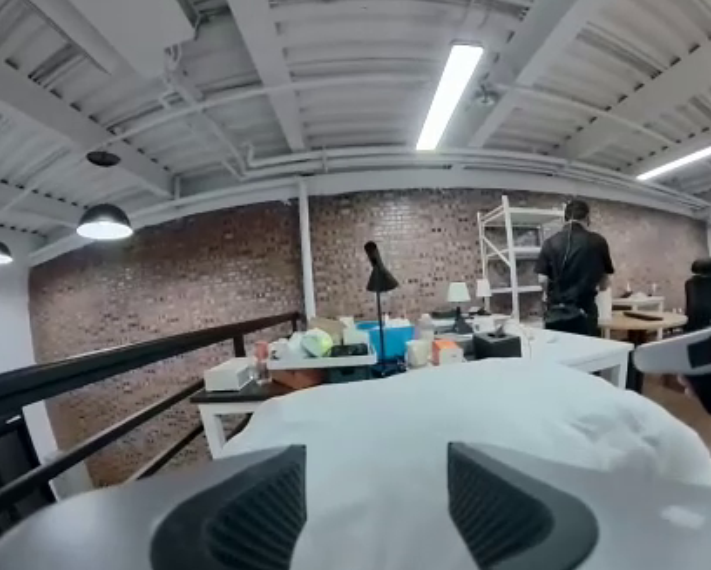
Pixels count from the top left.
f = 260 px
Tell which is farther away: point x=352, y=265 or point x=474, y=356.

Point x=352, y=265.

Estimate how far from the lens point x=147, y=389 is.

3.04 meters.

What's the z-distance of point x=152, y=469 from the camera?

0.63 meters.

Estimate the distance between the camera and point x=264, y=286.

3.13 meters.

Estimate the camera's range to point x=269, y=295.

3.12 meters.

Please report the distance between the lens and point x=398, y=220.

3.17 meters.

Distance of point x=474, y=356 relative to point x=152, y=469?

1.29 meters.

